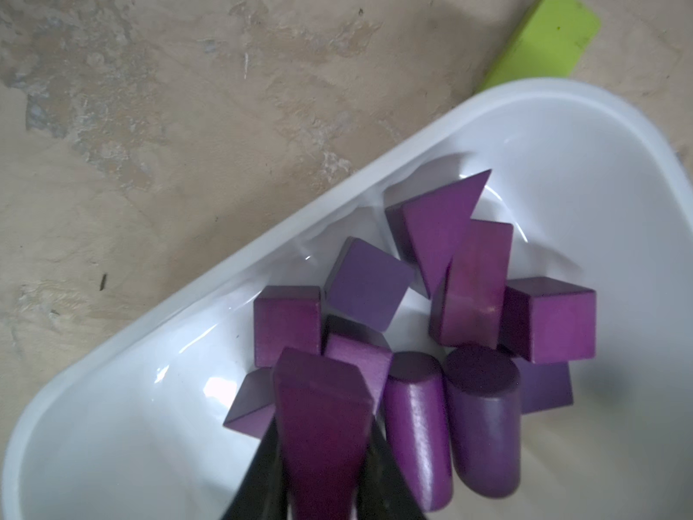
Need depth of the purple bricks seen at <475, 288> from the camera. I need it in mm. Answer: Its depth is about 145 mm.
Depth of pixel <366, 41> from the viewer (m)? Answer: Somewhere near 0.145 m.
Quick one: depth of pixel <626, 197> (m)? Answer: About 0.107 m from the camera.
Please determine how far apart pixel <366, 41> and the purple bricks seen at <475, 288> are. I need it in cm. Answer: Somewhere around 12.7 cm.
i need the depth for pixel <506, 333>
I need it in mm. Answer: 146 mm.
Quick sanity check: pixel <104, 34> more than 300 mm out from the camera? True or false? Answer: False
